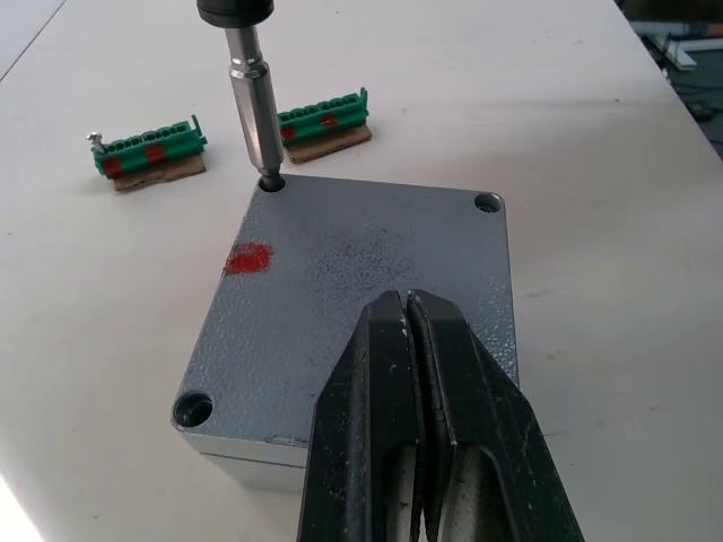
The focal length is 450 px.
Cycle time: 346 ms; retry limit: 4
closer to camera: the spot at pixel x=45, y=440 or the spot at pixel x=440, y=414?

the spot at pixel x=440, y=414

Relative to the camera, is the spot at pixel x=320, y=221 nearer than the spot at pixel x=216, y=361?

no

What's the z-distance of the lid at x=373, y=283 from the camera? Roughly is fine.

11 centimetres

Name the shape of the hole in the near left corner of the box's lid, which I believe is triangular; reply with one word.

Round

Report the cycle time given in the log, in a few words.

346 ms

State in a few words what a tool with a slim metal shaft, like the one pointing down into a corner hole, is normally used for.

Driving screws

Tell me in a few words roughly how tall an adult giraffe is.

About 5 metres

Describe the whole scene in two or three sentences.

A grey box with a flat lid sits on a pale work surface, and a metal-tipped tool reaches down into one of its corner holes. Two green slotted parts with red marks rest on brown pieces behind it. Black gripper fingers reach in from the bottom of the view.

